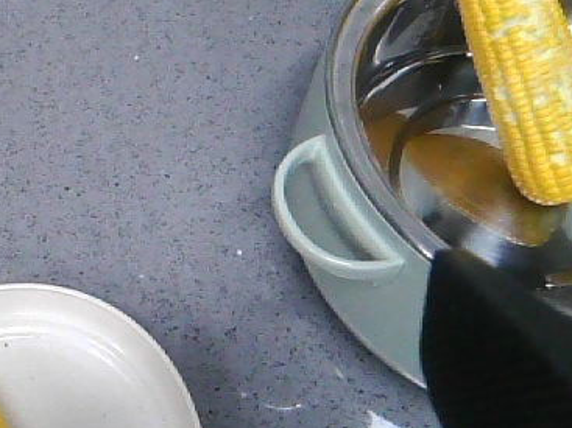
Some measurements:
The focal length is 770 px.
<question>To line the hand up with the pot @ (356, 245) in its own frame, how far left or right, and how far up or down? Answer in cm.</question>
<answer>To line the gripper up with the pot @ (356, 245) in its own frame, it should move 8.2 cm to the right and 11.0 cm down.</answer>
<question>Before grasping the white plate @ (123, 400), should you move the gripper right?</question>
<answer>No</answer>
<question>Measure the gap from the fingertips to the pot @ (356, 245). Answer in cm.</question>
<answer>I'd put it at 24.2 cm.</answer>
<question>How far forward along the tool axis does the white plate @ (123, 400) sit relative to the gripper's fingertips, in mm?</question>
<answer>Roughly 203 mm ahead of the tips.</answer>
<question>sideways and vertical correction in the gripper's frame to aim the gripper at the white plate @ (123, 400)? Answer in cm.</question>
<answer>Move 2.5 cm to the left and 20.0 cm down.</answer>
